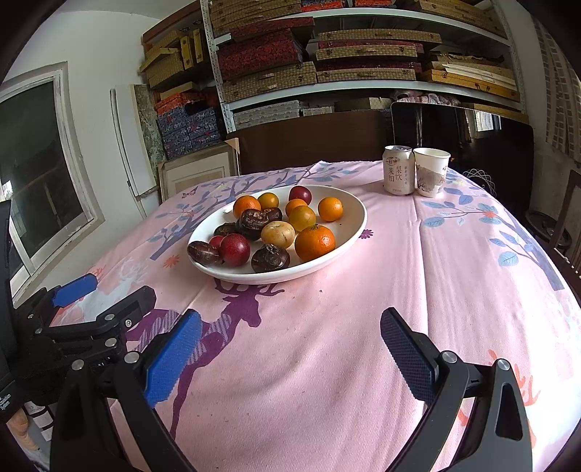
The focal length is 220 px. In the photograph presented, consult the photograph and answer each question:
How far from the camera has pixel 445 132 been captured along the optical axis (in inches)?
31.62

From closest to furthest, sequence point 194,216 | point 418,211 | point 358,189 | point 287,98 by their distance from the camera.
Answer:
point 418,211, point 358,189, point 194,216, point 287,98

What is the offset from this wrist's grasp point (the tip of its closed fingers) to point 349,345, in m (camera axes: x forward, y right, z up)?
(0.042, 0.047, -0.045)

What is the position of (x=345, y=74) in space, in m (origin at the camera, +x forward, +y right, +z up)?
(0.870, 0.276, 0.890)

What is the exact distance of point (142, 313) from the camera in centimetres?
12.5

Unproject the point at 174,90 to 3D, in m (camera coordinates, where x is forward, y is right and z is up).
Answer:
(1.149, -0.846, 1.128)

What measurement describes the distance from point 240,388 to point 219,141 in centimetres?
147.1

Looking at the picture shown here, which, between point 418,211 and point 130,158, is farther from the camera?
point 130,158

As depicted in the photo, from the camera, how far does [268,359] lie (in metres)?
0.174

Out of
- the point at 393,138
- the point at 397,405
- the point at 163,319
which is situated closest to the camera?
the point at 397,405

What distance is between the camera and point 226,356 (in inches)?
7.13

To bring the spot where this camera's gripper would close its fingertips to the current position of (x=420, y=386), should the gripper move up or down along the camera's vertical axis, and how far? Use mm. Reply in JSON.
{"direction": "down", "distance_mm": 17}

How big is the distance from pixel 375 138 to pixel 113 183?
156.9cm

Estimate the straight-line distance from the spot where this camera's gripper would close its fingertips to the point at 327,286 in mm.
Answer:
112

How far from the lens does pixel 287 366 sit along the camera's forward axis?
165 millimetres

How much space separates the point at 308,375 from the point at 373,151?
3.766 ft

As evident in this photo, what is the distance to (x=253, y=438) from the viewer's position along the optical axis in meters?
0.114

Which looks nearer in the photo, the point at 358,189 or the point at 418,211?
the point at 418,211

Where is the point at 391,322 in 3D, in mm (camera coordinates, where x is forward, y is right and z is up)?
(97, 49, -37)

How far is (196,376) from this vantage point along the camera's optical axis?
0.164m

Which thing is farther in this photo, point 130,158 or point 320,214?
point 130,158

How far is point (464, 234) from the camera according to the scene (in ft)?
0.794

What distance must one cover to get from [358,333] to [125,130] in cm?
166.5

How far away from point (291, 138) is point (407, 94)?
72.1 cm

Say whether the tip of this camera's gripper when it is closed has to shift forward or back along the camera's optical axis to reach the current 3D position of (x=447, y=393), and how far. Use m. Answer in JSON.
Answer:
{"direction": "back", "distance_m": 0.084}

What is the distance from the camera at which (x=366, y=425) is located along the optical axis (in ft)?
0.355

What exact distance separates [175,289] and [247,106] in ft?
4.066
